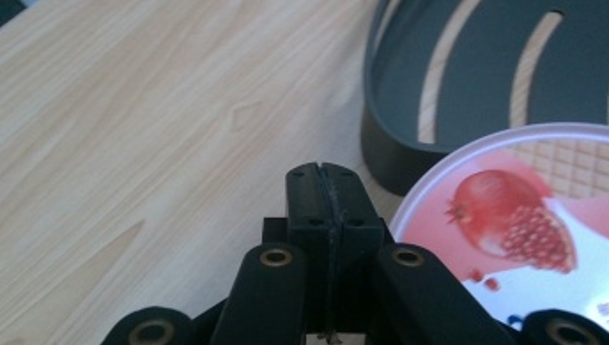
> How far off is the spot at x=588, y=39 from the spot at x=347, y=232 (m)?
approximately 0.191 meters
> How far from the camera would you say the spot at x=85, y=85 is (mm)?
approximately 224 millimeters
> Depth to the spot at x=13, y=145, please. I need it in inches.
approximately 8.3 inches
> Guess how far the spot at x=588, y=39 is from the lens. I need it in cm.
approximately 19.7 centimeters
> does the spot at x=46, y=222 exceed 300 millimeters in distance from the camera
no
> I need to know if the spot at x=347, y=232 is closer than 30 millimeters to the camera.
no
